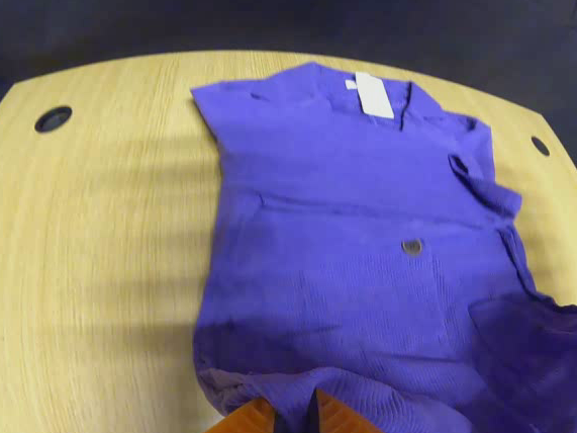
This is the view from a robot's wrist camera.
### How far are pixel (28, 242) and pixel (489, 101) from each other?
Options: 403.1 cm | 82.1 cm | 139.5 cm | 237.2 cm
82.1 cm

### depth of pixel (189, 88)
Options: 86.4 cm | 41.1 cm
41.1 cm

### Please report the distance between the lens and pixel (478, 261).
Options: 33.4 cm | 21.2 cm
33.4 cm

